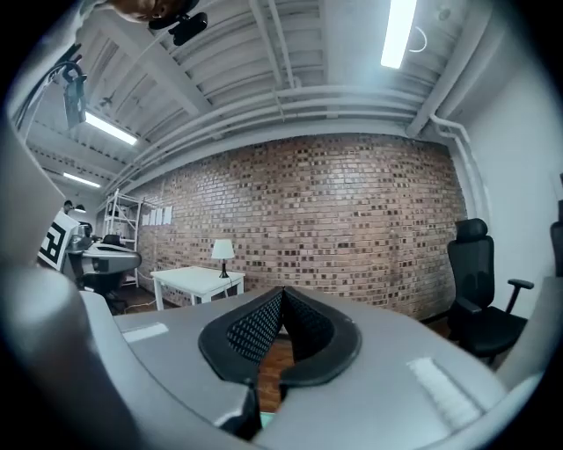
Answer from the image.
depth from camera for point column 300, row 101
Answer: Approx. 114.5 cm
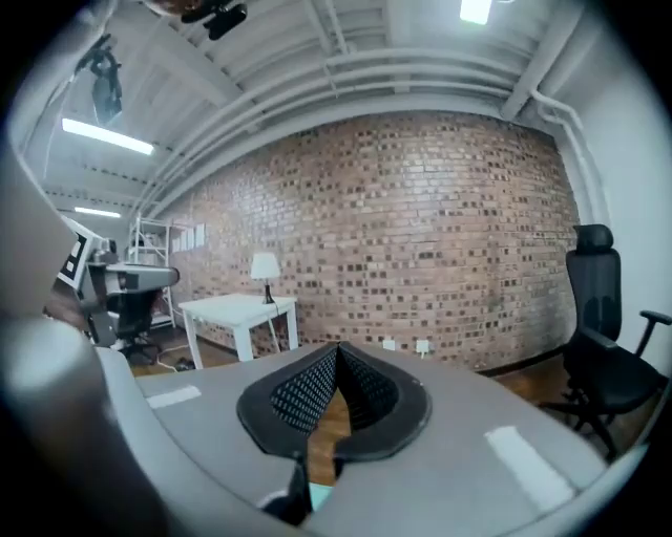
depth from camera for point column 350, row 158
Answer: Approx. 119.0 cm
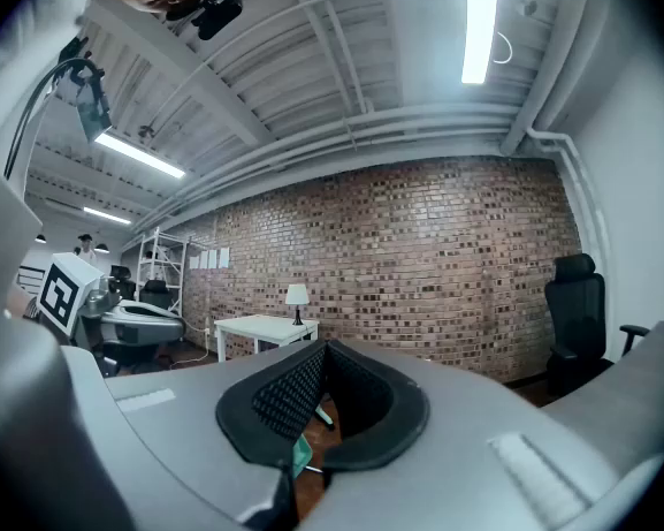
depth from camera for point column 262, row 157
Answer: Approx. 194.4 cm
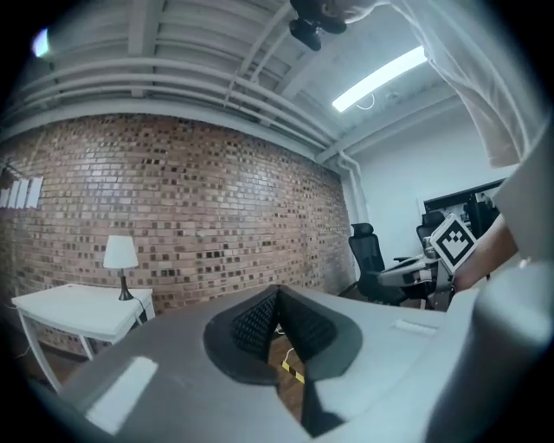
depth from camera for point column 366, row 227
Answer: Approx. 148.2 cm
